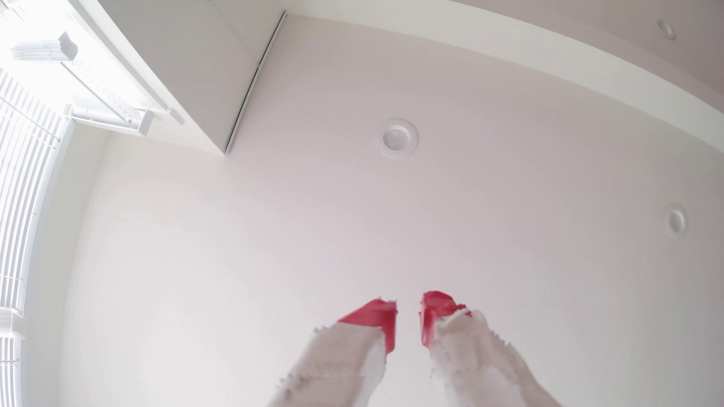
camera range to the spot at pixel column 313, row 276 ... 67.7 cm
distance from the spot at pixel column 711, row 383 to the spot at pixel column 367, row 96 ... 84.6 cm
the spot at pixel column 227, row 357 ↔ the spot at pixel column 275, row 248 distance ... 19.0 cm
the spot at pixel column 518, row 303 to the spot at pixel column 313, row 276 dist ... 30.6 cm
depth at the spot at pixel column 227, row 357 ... 65.8 cm
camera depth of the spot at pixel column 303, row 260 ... 68.2 cm
